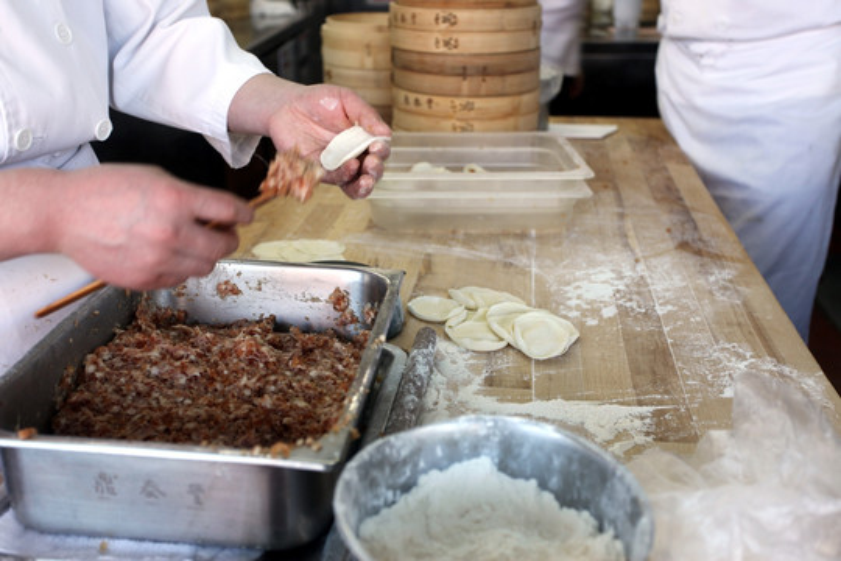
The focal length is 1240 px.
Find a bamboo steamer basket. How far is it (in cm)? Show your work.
Location: (466, 63)
Edges: (391, 61), (539, 63)
Span in pixels = sqrt((539 - 391)**2 + (63 - 61)**2) = 148 px
True span ~ 24.6 cm
Depth = focal length * true span / span in pixels = 1240 * 24.6 / 148 = 206.1 cm
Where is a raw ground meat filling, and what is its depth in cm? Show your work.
Location: (209, 384)
Edges: (59, 393), (355, 374)
Span in pixels = sqrt((355 - 59)**2 + (393 - 374)**2) = 297 px
True span ~ 31.9 cm
Depth = focal length * true span / span in pixels = 1240 * 31.9 / 297 = 133.2 cm
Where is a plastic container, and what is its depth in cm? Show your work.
Location: (486, 192)
Edges: (374, 189), (592, 175)
Span in pixels = sqrt((592 - 374)**2 + (189 - 175)**2) = 218 px
True span ~ 32.8 cm
Depth = focal length * true span / span in pixels = 1240 * 32.8 / 218 = 186.6 cm
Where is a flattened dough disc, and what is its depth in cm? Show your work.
Location: (542, 334)
Edges: (513, 332), (577, 337)
Span in pixels = sqrt((577 - 513)**2 + (337 - 332)**2) = 64 px
True span ~ 7.9 cm
Depth = focal length * true span / span in pixels = 1240 * 7.9 / 64 = 153.1 cm
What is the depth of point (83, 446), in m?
1.156
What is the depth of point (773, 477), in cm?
121.5
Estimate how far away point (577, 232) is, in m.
1.869
